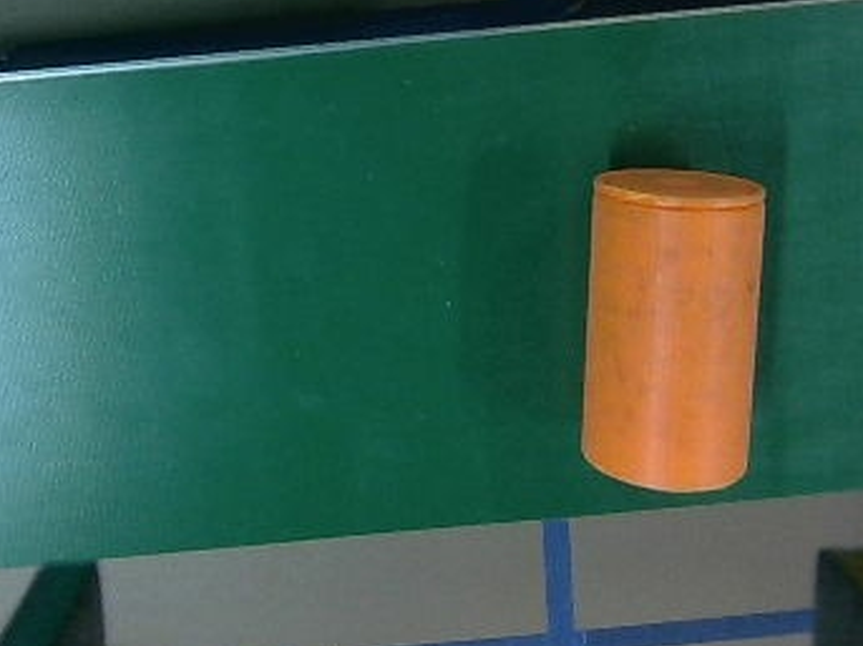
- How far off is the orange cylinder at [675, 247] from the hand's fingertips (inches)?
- It measures 6.7 inches.
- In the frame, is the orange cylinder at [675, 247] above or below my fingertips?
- In the frame, the orange cylinder at [675, 247] is above the fingertips.
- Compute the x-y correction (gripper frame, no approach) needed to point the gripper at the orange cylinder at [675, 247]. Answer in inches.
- You'd move 2.8 inches right and 0.8 inches up.
